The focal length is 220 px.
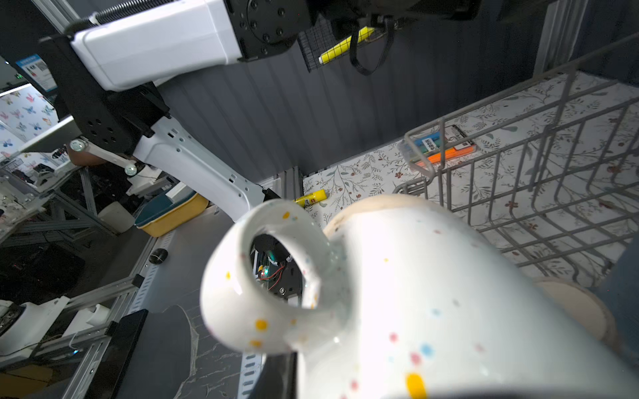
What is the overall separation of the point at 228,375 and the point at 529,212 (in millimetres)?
558

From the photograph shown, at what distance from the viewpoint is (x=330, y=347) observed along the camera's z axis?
0.215ft

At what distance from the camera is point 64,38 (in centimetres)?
23.1

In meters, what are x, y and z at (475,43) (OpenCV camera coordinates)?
(0.421, -0.353, 0.560)

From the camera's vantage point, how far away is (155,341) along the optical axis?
485 mm

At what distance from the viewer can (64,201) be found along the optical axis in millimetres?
2330

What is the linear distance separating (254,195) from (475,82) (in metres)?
0.668

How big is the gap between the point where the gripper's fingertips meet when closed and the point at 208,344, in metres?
0.445

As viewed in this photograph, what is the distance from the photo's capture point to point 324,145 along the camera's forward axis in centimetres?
70.2

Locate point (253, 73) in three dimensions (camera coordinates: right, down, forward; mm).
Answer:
(-137, -285, 565)

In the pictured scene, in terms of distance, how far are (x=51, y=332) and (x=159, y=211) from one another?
1.382 ft

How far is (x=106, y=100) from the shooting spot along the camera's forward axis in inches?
10.61

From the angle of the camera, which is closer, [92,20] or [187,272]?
[92,20]

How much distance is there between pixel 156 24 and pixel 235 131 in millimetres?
441

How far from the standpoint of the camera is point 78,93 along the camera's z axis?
26.0cm

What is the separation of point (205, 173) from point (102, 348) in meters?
0.529

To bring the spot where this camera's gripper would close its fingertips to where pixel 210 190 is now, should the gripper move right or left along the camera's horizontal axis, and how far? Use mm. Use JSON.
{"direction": "left", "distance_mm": 159}

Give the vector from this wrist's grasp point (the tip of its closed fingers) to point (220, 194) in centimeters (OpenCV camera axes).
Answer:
(-14.4, -5.1, 27.7)

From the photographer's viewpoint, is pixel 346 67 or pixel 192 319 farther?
pixel 346 67

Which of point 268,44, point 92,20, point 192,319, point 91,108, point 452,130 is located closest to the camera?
point 268,44

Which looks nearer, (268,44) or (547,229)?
(268,44)

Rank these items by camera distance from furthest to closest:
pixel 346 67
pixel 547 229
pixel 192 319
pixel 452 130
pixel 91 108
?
1. pixel 346 67
2. pixel 452 130
3. pixel 192 319
4. pixel 547 229
5. pixel 91 108

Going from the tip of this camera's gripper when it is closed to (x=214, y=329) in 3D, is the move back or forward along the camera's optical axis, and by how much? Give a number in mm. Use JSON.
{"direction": "back", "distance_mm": 38}

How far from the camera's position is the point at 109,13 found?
9.59 inches

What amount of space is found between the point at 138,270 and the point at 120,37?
0.681 m

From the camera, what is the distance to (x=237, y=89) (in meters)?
0.586

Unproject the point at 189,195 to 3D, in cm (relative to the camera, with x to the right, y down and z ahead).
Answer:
(-39.0, 0.5, 73.9)
